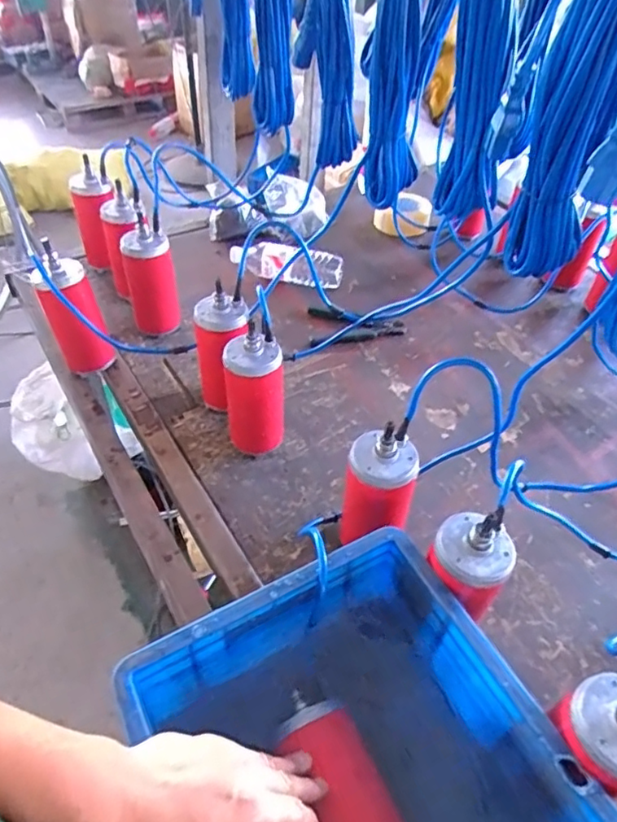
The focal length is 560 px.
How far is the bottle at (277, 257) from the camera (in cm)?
110.5
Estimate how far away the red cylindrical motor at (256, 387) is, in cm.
76.2
